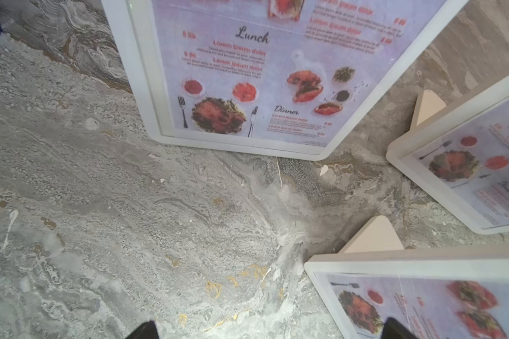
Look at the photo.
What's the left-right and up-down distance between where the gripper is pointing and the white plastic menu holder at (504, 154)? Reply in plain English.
0.206 meters right and 0.031 meters up to line up with the white plastic menu holder at (504, 154).
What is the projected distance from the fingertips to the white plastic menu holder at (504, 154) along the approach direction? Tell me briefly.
Still 0.132 meters.
